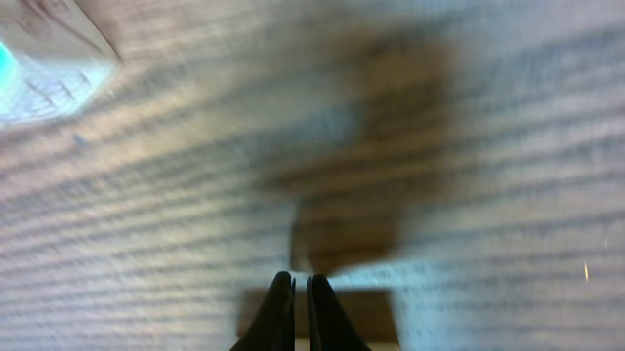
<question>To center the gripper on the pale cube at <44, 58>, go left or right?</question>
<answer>Should be left.</answer>
